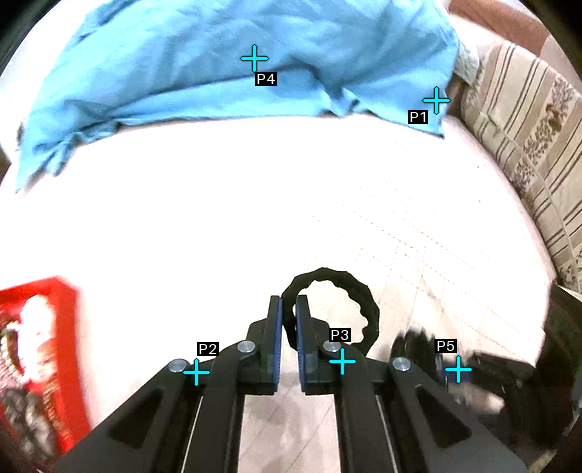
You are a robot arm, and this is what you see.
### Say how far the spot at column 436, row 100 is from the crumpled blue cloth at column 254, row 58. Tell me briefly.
Best guess: 15 inches.

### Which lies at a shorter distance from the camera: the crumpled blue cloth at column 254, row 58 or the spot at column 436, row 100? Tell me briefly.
It's the crumpled blue cloth at column 254, row 58.

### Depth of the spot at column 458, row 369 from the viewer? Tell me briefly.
It's about 5 inches away.

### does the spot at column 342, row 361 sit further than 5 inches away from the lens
no

